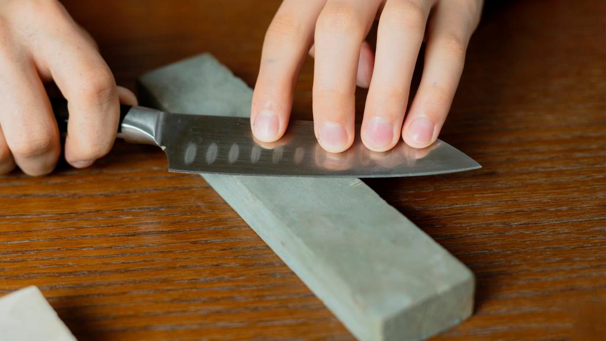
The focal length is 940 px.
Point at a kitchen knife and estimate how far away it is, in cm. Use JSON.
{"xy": [263, 156], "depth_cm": 37.6}
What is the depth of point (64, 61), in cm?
39.2
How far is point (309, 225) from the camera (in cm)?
34.4
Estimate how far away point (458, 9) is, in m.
0.416
